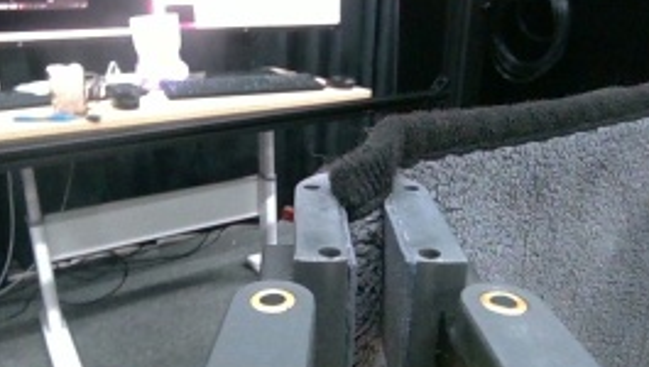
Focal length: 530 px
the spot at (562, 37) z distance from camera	53 inches
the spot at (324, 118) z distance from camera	50 inches
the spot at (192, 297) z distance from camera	71 inches
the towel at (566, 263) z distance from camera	6 inches
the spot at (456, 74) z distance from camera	56 inches
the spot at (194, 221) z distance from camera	70 inches
